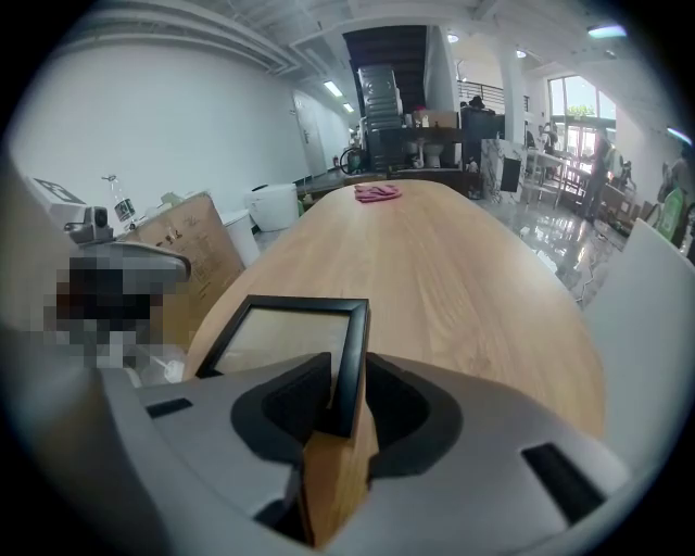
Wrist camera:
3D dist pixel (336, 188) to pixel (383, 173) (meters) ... 0.76
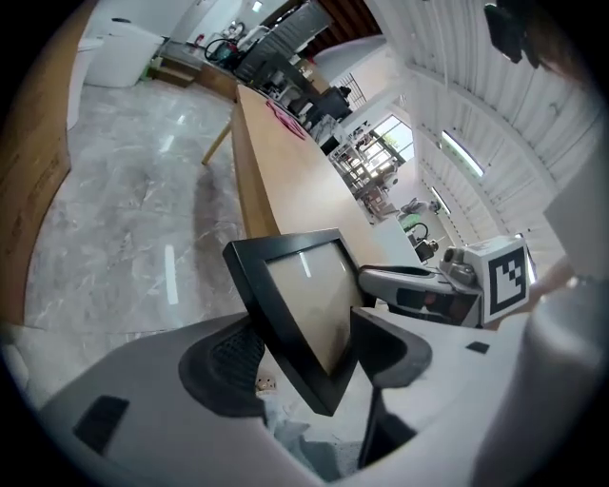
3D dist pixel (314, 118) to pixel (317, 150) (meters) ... 2.55
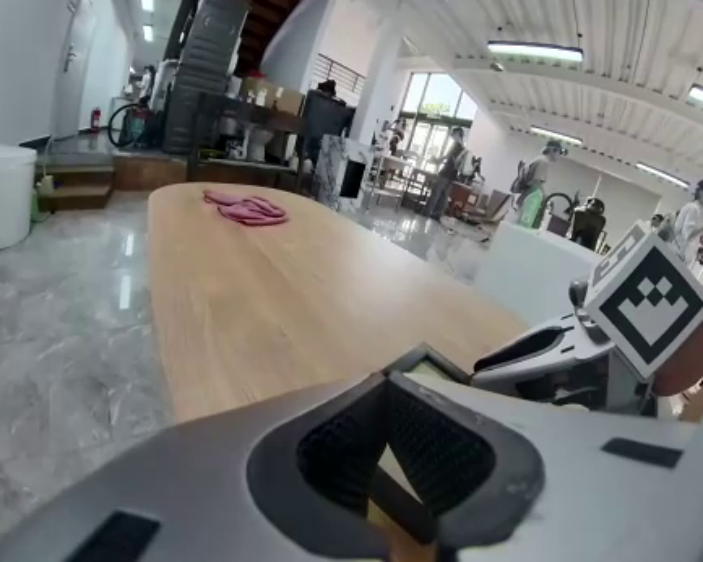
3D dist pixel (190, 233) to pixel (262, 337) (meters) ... 0.27
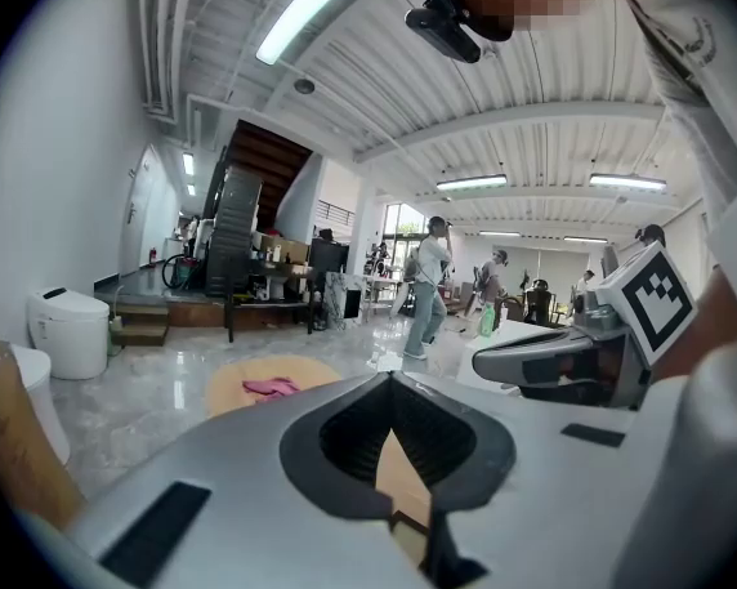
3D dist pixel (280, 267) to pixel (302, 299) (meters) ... 0.89
